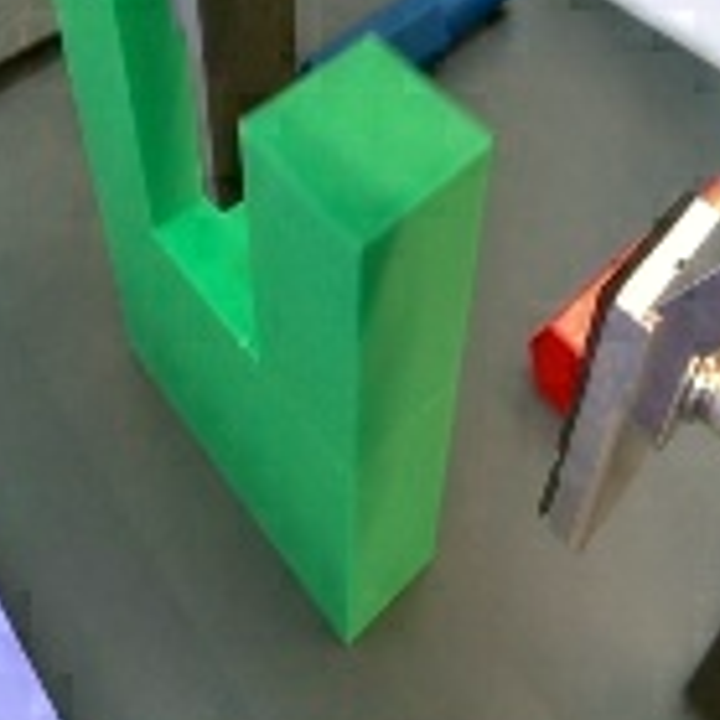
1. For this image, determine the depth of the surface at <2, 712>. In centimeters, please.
13.2 cm
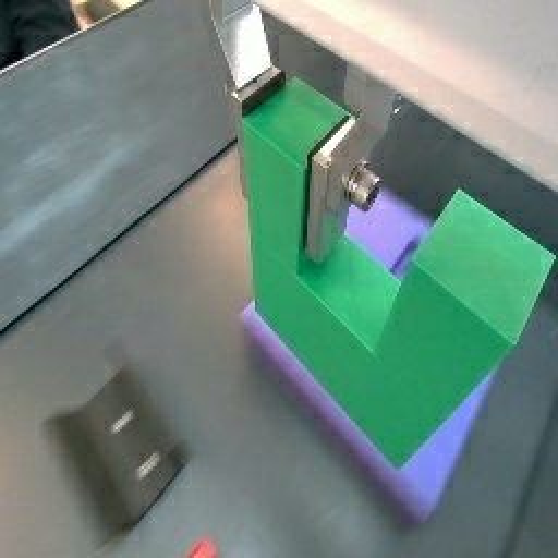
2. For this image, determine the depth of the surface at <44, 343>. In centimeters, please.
42.9 cm
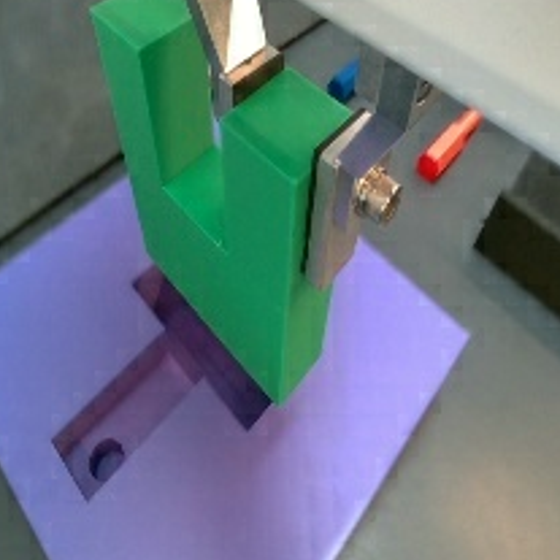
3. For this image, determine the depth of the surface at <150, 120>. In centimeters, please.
16.4 cm
